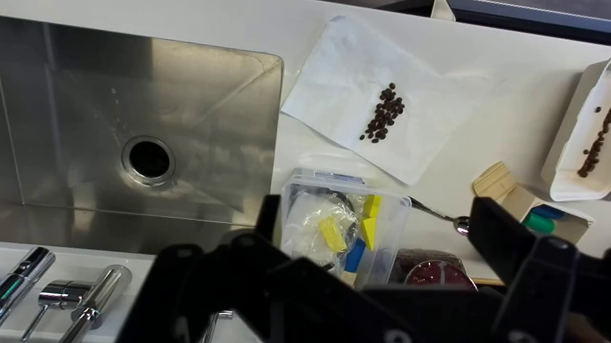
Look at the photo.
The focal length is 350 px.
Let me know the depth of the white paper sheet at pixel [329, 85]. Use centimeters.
56.5 cm
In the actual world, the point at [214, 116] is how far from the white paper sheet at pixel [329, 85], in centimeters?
19.5 cm
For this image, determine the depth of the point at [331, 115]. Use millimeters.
584 mm
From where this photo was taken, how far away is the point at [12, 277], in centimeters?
63.8 cm
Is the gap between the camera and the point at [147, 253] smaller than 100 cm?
yep
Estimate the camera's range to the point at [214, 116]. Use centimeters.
57.8 cm
